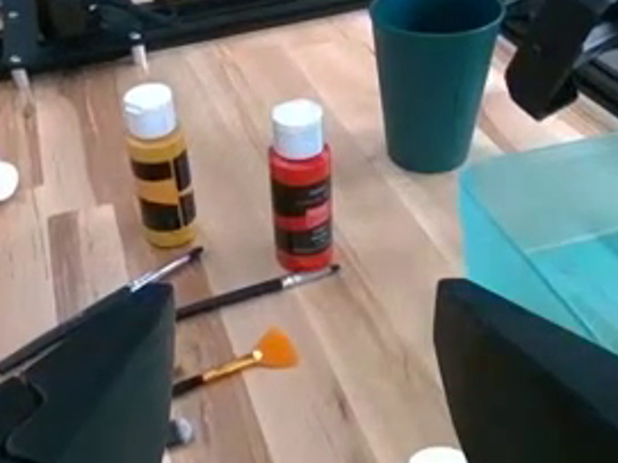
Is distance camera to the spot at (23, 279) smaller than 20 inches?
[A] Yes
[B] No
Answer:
[A]
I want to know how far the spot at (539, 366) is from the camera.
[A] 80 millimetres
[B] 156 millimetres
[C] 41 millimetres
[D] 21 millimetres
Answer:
[A]
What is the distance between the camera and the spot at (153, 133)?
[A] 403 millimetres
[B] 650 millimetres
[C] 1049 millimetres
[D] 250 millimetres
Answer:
[A]
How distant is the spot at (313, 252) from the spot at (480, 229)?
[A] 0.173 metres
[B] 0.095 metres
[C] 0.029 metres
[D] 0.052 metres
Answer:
[B]
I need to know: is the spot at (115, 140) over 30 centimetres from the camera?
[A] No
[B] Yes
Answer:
[B]
